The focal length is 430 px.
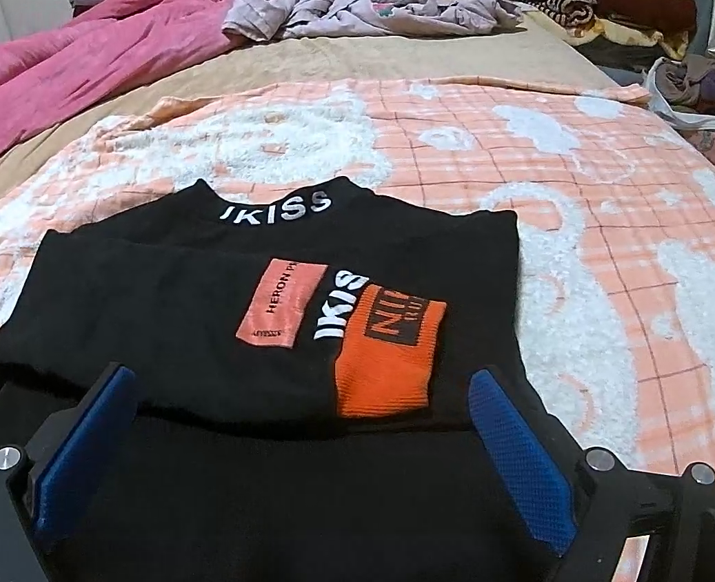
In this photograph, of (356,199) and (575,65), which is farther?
(575,65)

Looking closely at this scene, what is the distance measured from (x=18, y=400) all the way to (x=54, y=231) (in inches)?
6.80

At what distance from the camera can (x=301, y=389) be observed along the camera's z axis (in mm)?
211

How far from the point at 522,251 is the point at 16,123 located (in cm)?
93.4

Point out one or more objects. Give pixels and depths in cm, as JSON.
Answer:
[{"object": "checked blanket", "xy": [618, 242], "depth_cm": 30.6}]

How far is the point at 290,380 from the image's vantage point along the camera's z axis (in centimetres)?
21.9

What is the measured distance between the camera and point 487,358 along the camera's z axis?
0.752 feet

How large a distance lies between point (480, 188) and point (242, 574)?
0.346 m

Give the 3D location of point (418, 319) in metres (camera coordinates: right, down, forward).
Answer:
(0.035, 0.017, 0.239)

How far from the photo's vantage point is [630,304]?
258mm

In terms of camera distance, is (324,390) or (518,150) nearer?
(324,390)

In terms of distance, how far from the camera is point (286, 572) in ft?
0.511

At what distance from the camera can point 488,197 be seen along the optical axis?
35.8 cm

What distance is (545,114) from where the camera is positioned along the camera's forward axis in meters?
0.491

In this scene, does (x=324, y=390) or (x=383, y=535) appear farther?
(x=324, y=390)

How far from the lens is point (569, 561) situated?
0.051 metres

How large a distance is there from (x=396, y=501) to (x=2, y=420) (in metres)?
0.248

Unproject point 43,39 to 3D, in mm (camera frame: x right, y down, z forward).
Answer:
(-859, -692, 773)
